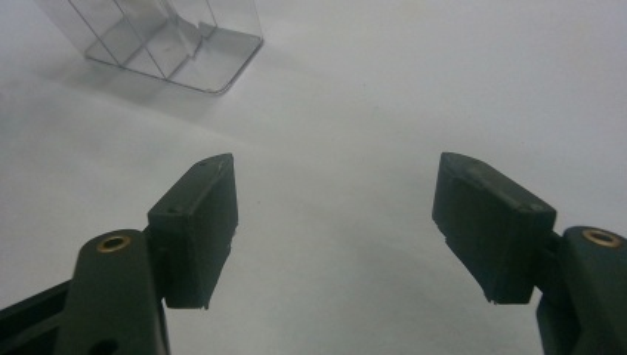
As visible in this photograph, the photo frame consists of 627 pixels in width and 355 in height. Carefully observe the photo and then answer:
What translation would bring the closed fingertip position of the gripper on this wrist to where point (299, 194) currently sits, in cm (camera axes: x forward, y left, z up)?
(4.4, 1.5, -0.2)

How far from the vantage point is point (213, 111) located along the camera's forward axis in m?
0.191

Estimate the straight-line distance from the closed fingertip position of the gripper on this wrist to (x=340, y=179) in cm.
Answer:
4.6

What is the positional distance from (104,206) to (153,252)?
119 millimetres

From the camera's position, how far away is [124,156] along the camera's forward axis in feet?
0.590

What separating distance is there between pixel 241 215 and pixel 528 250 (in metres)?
0.117

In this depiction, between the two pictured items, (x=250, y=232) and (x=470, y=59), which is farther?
(x=470, y=59)

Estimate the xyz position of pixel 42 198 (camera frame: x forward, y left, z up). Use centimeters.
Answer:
(17.1, 14.5, -1.2)

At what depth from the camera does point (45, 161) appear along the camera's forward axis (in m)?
0.184

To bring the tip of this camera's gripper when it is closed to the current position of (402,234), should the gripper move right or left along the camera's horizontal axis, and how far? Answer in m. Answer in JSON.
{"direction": "right", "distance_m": 0.031}

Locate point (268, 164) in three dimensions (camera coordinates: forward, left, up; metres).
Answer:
(0.167, 0.023, 0.006)

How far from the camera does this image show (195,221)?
7.1 centimetres

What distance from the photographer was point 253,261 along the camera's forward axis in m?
0.141

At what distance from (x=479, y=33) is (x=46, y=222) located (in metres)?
0.270

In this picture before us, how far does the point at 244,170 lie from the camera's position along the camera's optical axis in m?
0.166

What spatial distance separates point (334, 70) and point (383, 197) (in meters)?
0.092

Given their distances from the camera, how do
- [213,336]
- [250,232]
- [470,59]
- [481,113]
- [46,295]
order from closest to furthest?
1. [46,295]
2. [213,336]
3. [250,232]
4. [481,113]
5. [470,59]

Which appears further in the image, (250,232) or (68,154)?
(68,154)

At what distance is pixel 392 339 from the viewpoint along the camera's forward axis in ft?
0.394

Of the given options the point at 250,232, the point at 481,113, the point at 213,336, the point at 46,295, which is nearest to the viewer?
the point at 46,295

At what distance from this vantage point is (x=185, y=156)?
0.175m

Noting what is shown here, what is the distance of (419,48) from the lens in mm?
201

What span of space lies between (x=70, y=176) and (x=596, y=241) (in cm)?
22.2

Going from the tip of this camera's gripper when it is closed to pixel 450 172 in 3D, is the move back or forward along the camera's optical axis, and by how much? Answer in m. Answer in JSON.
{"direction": "back", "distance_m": 0.026}

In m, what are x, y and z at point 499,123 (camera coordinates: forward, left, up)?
(0.166, -0.096, 0.028)

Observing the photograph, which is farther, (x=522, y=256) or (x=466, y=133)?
(x=466, y=133)

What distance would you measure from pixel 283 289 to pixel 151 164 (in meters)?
0.101
